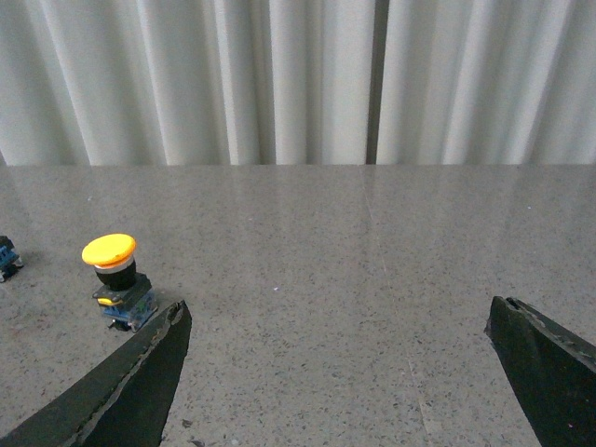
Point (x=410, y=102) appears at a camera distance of 619 mm.
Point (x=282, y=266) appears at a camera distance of 391 mm.
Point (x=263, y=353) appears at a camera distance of 292 mm.
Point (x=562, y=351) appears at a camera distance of 75 mm.
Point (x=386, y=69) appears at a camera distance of 582 mm.
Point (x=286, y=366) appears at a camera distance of 281 mm.
